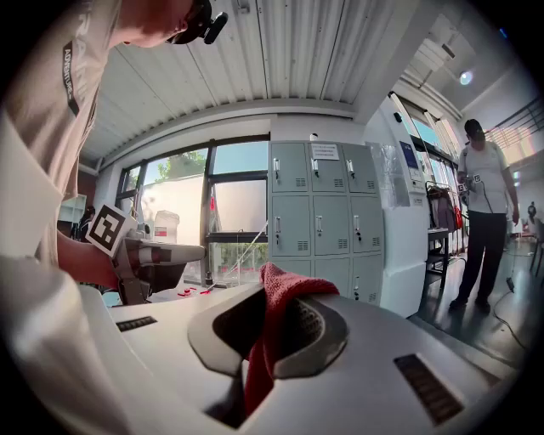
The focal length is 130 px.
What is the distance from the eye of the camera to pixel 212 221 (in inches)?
66.60

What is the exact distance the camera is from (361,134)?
141.9 cm

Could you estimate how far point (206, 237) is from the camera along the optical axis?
160.1cm

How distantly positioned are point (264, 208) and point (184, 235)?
49.98 inches

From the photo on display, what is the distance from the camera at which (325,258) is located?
0.836m

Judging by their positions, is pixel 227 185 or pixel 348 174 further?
pixel 227 185

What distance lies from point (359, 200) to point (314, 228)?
43.4 centimetres

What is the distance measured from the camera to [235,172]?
1677mm

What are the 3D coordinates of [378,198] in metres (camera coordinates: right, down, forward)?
(0.857, -0.160, 0.865)

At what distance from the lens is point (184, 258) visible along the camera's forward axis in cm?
17.9

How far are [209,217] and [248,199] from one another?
59.6 cm

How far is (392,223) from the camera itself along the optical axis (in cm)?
79.0

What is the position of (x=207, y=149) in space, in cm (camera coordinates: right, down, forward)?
(-102.4, -107.3, 175.9)

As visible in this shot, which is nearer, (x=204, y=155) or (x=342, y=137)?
(x=342, y=137)

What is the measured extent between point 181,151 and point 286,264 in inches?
96.02

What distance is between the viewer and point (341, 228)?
855 mm

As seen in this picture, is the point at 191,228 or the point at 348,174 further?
the point at 191,228
